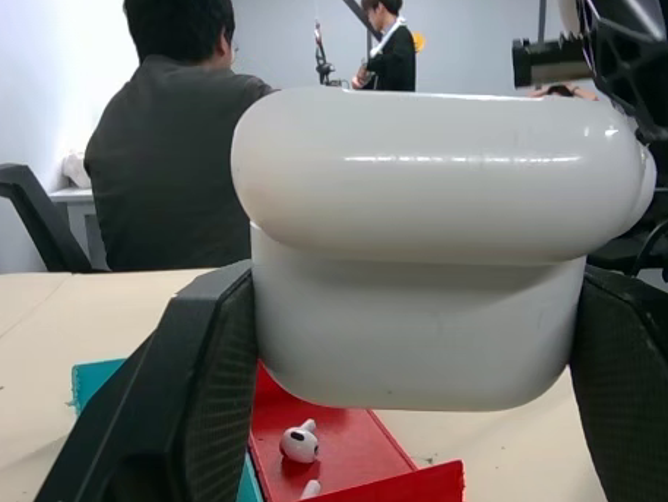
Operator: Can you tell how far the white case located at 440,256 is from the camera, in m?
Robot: 0.077
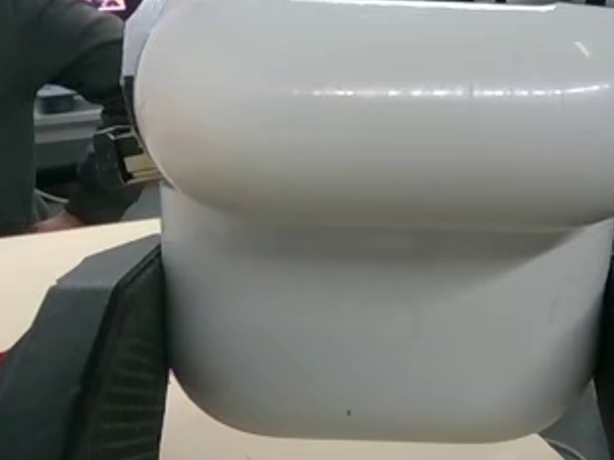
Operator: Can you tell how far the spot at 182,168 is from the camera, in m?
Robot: 0.075
